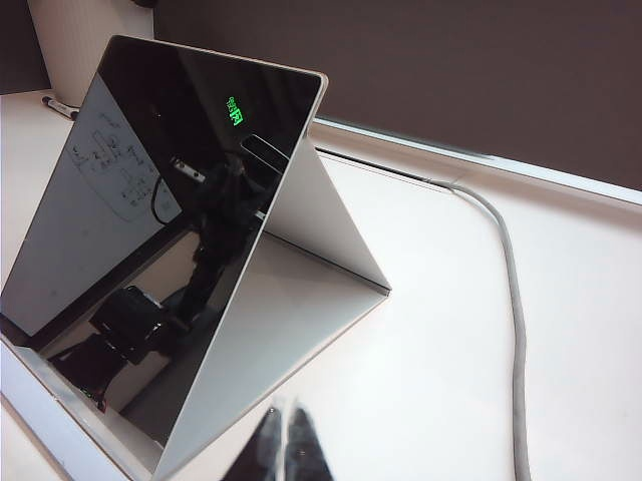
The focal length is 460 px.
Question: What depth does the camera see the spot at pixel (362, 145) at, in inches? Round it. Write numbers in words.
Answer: Thirty-one inches.

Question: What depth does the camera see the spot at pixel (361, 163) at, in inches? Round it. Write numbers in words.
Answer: Twenty-seven inches.

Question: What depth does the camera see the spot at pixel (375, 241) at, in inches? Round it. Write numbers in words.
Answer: Nineteen inches.

